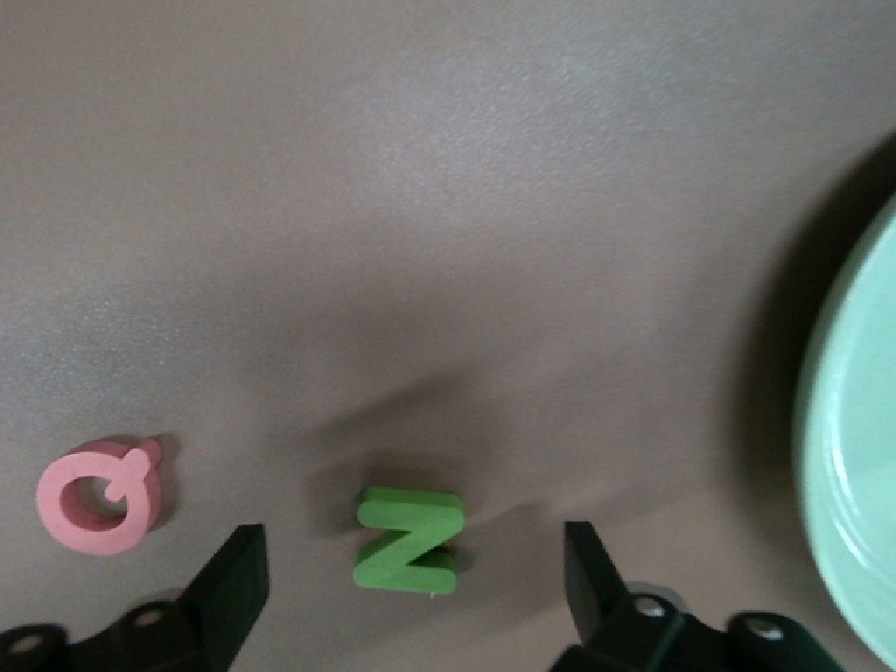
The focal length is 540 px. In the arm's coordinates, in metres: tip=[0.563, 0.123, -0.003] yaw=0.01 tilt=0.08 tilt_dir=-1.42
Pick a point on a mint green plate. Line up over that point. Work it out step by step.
Mint green plate: pixel (860, 517)
Spot straight below the gripper: (415, 535)
Error right in the image ~ 0.136 m
Error up in the image ~ 0.004 m
Image right, in the arm's axes = (cos(yaw), sin(yaw)) = (cos(0.01), sin(0.01)) = (1.000, 0.010)
Image up, in the arm's axes = (-sin(yaw), cos(yaw)) = (-0.010, 1.000)
Move = error right * image right + error up * image up = 0.136 * (1.000, 0.010) + 0.004 * (-0.010, 1.000) = (0.136, 0.005) m
New position = tip + move = (0.563, 0.123) + (0.136, 0.005) = (0.699, 0.128) m
Length of the move = sqrt(0.136**2 + 0.005**2) = 0.136 m
Lined up before moving (within 0.02 m)? 0.136 >= 0.02, so no
